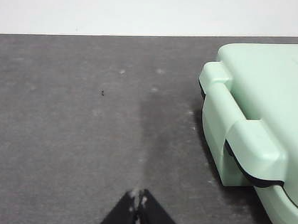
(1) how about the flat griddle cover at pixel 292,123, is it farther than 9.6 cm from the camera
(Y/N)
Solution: Y.
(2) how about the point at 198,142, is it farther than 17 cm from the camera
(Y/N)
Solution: Y.
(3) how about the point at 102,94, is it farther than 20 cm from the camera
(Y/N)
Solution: Y.
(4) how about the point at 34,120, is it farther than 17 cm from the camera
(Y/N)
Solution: Y.
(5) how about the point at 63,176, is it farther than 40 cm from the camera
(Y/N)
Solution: N.
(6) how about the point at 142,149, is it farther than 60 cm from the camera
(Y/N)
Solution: N.
